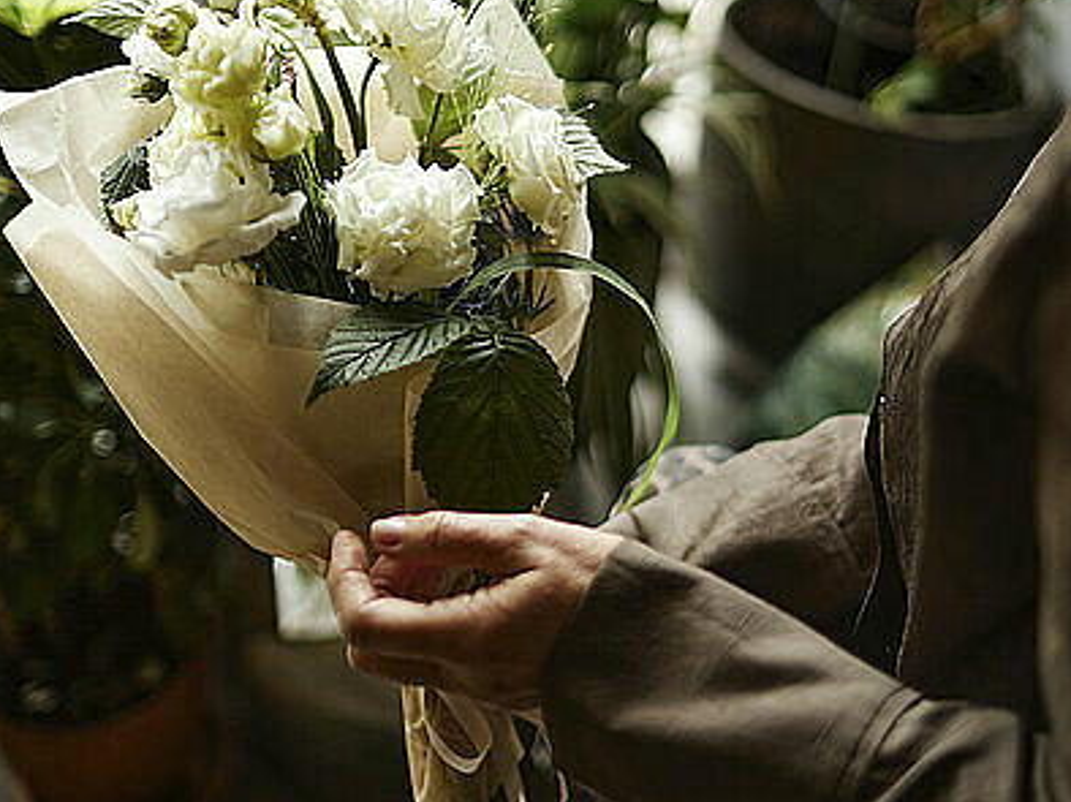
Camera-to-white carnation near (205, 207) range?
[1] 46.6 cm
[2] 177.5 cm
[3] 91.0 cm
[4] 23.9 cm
[3]
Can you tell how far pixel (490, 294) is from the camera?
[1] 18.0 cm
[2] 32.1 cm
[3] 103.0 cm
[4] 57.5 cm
[3]
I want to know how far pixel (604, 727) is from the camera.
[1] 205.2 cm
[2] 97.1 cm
[2]
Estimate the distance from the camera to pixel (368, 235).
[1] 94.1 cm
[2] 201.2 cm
[1]
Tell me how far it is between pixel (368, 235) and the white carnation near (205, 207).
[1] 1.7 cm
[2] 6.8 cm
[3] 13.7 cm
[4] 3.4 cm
[2]
